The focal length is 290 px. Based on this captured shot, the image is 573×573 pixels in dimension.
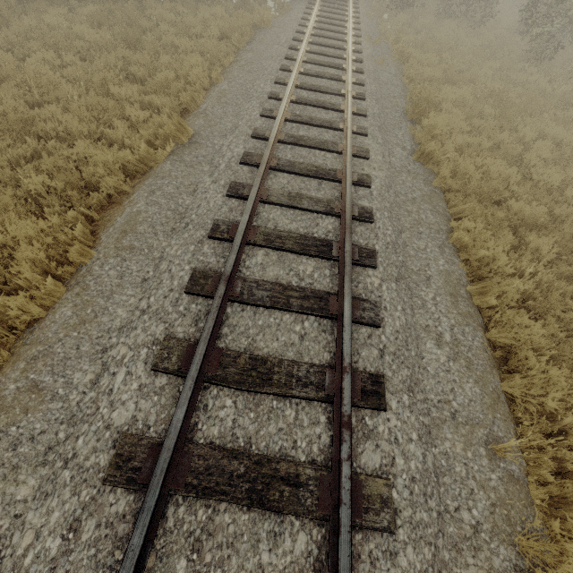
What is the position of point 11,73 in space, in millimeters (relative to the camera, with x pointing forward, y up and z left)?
(6613, 4908, 6355)

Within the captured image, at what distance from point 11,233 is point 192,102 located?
514cm

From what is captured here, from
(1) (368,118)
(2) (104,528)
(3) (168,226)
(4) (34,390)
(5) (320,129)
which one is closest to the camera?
(2) (104,528)

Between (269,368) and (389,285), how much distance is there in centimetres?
213

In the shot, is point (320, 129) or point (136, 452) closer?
point (136, 452)

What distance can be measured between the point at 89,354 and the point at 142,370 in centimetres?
72

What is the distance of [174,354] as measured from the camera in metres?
3.07

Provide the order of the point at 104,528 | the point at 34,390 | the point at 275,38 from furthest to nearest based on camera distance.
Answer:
1. the point at 275,38
2. the point at 34,390
3. the point at 104,528

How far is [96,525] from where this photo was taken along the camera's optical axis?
2.27 m

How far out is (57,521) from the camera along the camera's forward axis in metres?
2.27

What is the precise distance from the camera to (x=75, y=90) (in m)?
6.98

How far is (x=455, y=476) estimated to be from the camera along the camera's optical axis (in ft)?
9.50

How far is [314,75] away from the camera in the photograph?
8.26 metres

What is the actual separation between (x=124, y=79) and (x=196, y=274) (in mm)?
7295

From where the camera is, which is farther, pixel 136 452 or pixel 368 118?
pixel 368 118

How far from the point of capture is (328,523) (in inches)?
96.3

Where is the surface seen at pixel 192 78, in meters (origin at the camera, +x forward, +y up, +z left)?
(7.84, 5.69, 2.56)

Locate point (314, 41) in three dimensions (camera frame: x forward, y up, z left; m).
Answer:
(10.07, 8.61, -0.99)

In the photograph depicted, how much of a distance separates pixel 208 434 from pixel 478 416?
300 centimetres

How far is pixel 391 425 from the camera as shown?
117 inches

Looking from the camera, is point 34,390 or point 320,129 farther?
point 320,129

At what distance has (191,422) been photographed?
9.09 ft

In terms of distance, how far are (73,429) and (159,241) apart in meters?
2.53
